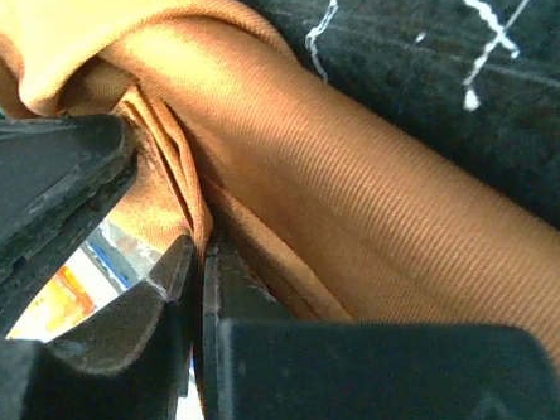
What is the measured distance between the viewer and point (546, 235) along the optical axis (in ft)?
0.240

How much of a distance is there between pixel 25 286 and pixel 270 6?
81 millimetres

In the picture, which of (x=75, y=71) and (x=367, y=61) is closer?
(x=367, y=61)

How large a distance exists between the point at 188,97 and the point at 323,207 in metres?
0.032

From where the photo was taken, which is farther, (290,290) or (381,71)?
(290,290)

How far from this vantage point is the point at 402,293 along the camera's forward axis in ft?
0.294

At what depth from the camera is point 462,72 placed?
0.231 ft

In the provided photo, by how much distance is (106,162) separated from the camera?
0.118 meters

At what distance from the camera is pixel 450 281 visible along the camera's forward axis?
0.251ft

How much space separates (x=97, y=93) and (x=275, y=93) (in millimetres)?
55

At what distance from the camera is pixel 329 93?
0.087 meters

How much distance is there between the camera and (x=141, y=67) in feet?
0.334

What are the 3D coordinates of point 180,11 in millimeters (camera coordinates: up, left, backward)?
(35, 17, -93)

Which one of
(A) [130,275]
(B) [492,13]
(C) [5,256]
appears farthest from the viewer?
(A) [130,275]

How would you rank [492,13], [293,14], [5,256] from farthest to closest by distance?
[5,256], [293,14], [492,13]

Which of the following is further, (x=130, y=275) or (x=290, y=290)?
(x=130, y=275)

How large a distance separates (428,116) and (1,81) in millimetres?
110

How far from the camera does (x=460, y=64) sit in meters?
0.070

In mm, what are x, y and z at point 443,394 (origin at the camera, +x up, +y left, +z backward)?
(-10, -9, -33)

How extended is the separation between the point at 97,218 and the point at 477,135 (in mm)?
88

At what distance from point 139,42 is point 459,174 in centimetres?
6.0

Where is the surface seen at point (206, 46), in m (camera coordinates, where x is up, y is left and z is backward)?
(0.028, 0.013, -0.092)

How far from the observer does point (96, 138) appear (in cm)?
12.0
